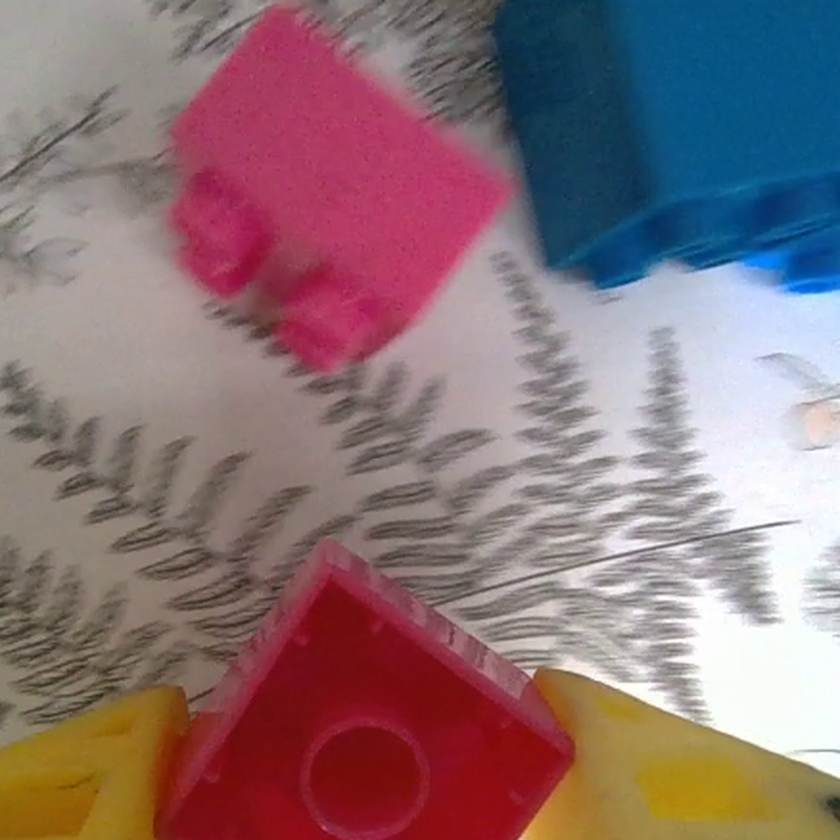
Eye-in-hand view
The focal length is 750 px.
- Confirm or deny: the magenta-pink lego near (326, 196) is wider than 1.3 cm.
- yes
